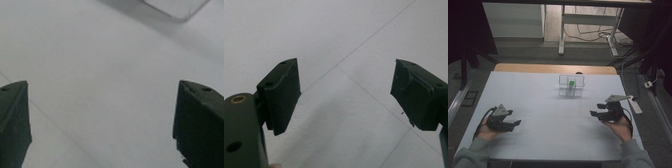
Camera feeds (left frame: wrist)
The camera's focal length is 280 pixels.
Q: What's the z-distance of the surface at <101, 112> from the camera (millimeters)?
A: Around 191 mm.
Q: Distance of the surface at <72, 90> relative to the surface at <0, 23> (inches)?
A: Looks like 4.0 in.
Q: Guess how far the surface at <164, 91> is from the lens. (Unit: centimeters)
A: Looks like 19.9 cm.
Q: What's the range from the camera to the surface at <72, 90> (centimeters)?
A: Roughly 20.2 cm.
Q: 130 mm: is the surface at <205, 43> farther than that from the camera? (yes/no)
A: Yes
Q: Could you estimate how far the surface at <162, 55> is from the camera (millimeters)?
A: The depth is 217 mm.
